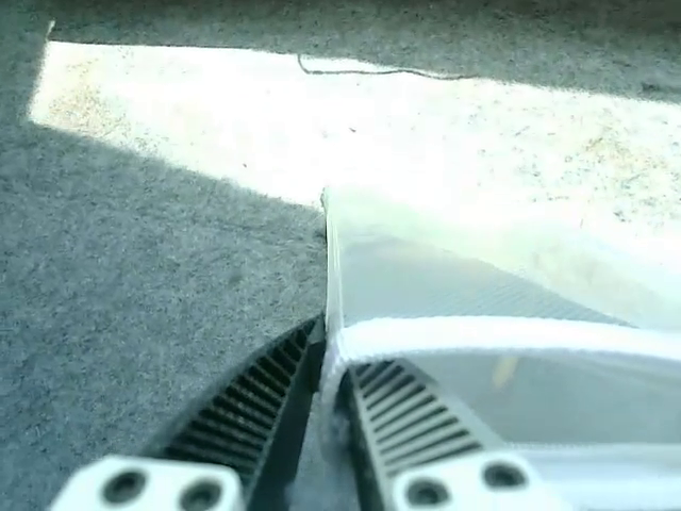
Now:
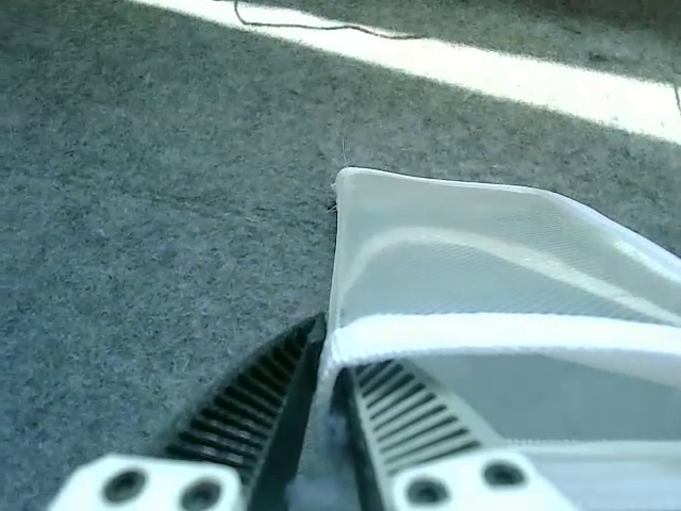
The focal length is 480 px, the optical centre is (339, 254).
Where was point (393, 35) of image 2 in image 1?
[445, 76]
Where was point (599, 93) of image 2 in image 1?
[655, 121]
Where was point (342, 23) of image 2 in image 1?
[396, 68]
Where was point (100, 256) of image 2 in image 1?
[167, 284]
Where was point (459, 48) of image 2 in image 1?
[510, 85]
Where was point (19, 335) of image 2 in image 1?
[90, 359]
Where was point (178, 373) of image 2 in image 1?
hidden
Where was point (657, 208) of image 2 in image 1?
out of view
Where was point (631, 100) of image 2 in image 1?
out of view
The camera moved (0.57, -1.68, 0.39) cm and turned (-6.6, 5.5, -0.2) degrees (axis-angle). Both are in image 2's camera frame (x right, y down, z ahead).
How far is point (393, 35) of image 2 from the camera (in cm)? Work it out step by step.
In image 1: (445, 76)
Lens distortion: small
Corrected for the turn = (445, 76) rotated by (6.6, -5.5, 0.2) degrees = (402, 14)
Disparity in y = 14 - 35 = -21 px
Pixels from centre = 14 - 254 = -240 px
Depth = (focal length · move down - pixels from centre · move ahead) / disparity = (480 · (-1.68) - (-240) · 0.39) / (-21) = (-806.4 - (-93.6)) / (-21) = -712.8 / (-21) = 33.9 cm
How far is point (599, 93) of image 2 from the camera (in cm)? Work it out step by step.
In image 1: (655, 121)
Lens distortion: small
Corrected for the turn = (655, 121) rotated by (6.6, -5.5, 0.2) degrees = (604, 70)
Disparity in y = 70 - 93 = -23 px
Pixels from centre = 70 - 254 = -184 px
Depth = (focal length · move down - pixels from centre · move ahead) / disparity = (480 · (-1.68) - (-184) · 0.39) / (-23) = (-806.4 - (-71.76)) / (-23) = -734.64 / (-23) = 31.9 cm
